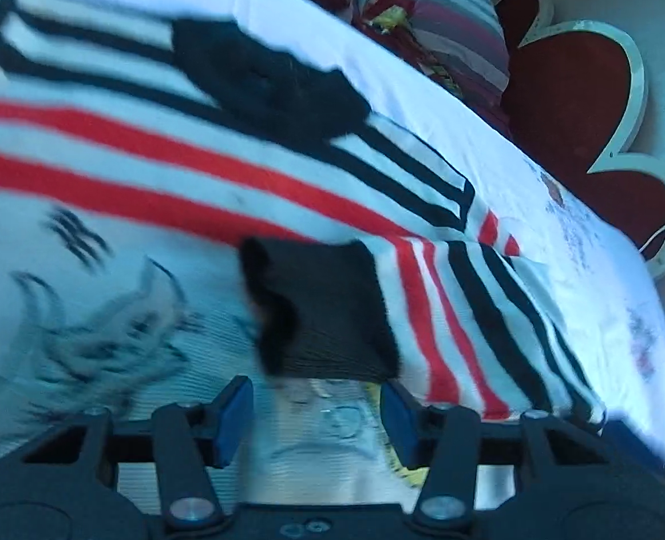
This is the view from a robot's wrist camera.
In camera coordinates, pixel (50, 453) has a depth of 7.3 centimeters.
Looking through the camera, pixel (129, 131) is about 18.3 centimeters away.
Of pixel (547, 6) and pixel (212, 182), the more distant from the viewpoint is pixel (547, 6).
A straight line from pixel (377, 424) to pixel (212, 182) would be 14.3 centimeters long.
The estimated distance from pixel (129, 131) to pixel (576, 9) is 190.8 centimeters.
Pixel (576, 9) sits 132.6 centimeters from the camera.
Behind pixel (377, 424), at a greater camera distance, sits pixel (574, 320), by 23.5 centimeters.
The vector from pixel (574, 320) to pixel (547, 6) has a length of 162.5 centimeters.
